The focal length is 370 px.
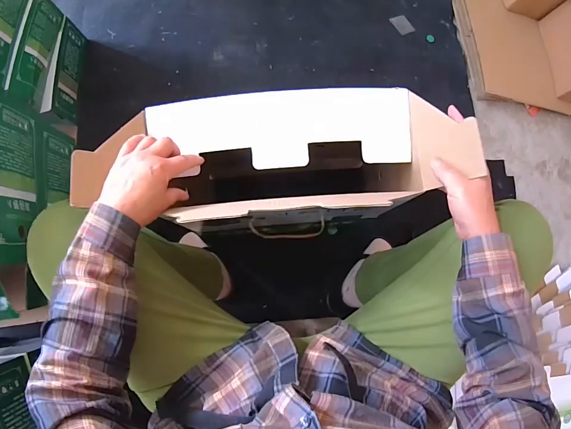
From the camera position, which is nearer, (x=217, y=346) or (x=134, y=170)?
(x=134, y=170)

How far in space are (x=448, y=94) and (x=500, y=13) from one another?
1.055 feet

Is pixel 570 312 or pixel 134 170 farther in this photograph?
pixel 570 312

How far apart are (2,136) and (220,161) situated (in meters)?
0.46

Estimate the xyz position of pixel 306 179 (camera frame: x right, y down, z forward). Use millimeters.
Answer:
(43, -73, 767)

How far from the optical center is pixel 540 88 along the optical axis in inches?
30.95

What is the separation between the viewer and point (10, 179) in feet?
1.39

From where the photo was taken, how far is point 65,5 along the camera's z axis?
2.776 feet

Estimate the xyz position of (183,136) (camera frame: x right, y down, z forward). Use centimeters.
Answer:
(-13.2, -10.3, 45.8)

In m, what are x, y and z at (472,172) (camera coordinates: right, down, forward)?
(0.201, -0.049, 0.361)

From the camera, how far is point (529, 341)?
0.30 meters

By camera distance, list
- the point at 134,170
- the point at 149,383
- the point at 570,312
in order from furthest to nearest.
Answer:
the point at 570,312 → the point at 149,383 → the point at 134,170

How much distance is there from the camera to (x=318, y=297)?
0.86 metres

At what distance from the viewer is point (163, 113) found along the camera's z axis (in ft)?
1.51

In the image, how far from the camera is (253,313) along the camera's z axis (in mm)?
750

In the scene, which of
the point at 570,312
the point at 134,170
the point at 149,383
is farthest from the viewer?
the point at 570,312

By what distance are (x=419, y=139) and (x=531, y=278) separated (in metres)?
0.23

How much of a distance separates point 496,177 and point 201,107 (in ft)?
2.36

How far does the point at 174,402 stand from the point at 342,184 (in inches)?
21.33

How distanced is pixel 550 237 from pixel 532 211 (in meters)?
0.05

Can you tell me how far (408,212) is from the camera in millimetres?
779

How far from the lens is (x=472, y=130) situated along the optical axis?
1.185 feet

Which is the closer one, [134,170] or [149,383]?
[134,170]
